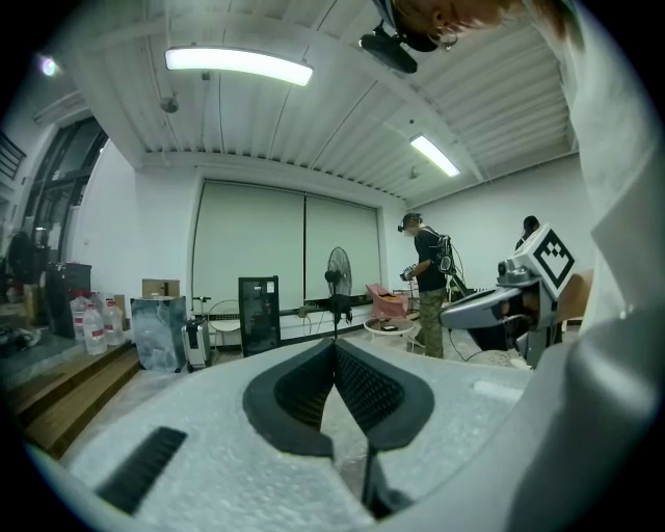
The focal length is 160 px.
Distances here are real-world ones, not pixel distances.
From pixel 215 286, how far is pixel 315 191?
243.9 cm

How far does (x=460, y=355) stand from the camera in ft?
4.758

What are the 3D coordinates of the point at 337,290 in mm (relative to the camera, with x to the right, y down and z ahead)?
(75, 415, 2230)

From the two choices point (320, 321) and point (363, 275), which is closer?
point (320, 321)

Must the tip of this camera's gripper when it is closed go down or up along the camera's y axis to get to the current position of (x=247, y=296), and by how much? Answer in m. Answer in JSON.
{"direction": "down", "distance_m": 0.292}

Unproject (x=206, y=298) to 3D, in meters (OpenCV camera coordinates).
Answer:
(-1.678, 0.495, 1.729)

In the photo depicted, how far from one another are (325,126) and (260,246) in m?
2.075

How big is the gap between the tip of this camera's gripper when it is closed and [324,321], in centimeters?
268.3

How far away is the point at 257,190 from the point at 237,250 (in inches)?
44.51

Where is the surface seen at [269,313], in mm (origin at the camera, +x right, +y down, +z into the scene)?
(-636, 527, 1490)

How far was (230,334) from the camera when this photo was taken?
186.8 cm

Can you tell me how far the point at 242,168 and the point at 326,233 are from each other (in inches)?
74.87

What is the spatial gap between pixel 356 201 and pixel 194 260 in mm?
3286

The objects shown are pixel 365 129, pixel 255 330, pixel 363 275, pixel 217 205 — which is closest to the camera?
pixel 255 330

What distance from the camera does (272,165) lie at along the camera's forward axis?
236.0 cm

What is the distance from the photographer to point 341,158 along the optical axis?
2406 mm

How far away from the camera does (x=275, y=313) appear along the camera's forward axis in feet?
4.976

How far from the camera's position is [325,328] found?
8.516ft

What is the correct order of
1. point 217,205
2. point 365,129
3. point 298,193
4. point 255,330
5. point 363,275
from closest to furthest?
point 255,330
point 365,129
point 217,205
point 298,193
point 363,275

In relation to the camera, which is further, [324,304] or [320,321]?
[324,304]

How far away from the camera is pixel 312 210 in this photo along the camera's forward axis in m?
2.957

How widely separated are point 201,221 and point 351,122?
2.659 meters

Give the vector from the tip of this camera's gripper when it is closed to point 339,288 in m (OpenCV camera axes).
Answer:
(0.098, 0.333, 2.131)

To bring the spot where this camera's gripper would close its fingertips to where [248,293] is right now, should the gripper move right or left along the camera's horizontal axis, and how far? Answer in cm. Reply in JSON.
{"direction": "left", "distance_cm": 82.9}

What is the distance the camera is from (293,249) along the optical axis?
273.0 cm

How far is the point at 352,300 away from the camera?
10.522 ft

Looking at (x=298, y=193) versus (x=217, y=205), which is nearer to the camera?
(x=217, y=205)
